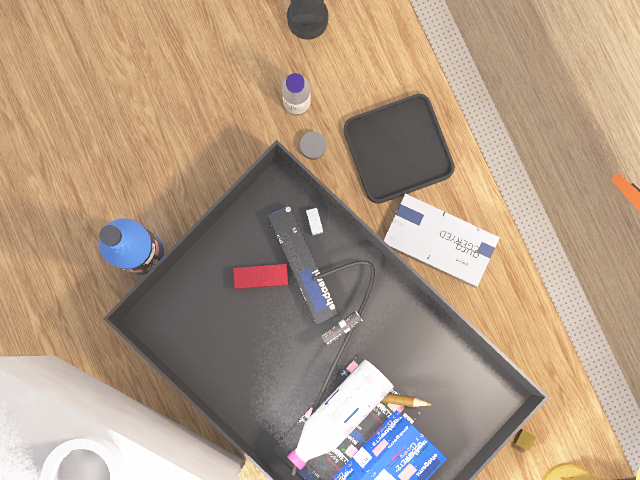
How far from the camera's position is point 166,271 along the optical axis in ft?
6.331

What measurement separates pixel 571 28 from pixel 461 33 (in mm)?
820

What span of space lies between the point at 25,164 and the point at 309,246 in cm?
50.9

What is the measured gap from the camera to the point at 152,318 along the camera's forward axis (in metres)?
1.931

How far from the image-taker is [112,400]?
5.806 feet

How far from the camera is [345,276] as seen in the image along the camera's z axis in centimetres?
193.8

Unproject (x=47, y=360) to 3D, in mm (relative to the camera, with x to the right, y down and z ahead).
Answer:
(-437, 193, 1823)

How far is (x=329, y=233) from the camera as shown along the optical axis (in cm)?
194.5

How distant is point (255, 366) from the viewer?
6.310ft

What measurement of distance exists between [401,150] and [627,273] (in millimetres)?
679

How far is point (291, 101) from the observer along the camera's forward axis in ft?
6.109

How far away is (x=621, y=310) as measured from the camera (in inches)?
99.63

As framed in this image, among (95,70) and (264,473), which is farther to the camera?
(95,70)

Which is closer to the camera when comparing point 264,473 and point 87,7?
point 264,473

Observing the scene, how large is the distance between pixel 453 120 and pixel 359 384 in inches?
19.74

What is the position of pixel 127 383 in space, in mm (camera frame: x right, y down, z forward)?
(-325, 243, 1924)

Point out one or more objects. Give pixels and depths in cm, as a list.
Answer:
- block [314, 221]: 192.1 cm

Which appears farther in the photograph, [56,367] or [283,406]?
[283,406]
